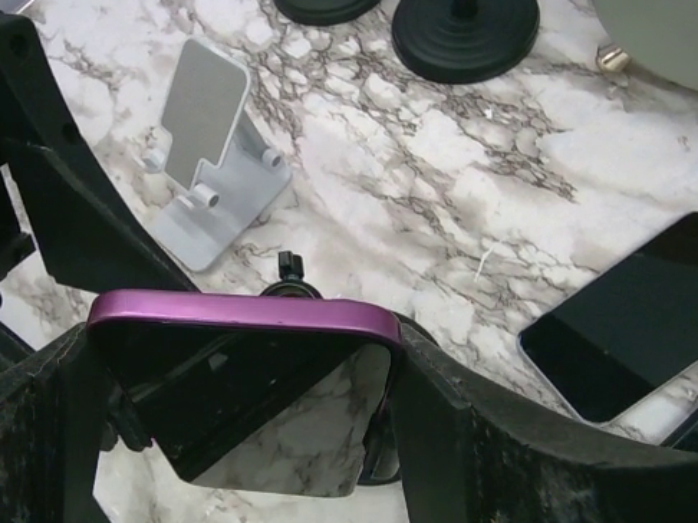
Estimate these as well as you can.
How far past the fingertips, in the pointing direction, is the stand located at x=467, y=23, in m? 0.340 m
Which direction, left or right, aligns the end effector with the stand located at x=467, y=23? right
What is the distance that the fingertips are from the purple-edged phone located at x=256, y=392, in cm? 1.7 cm
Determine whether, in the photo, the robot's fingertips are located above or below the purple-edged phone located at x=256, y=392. above
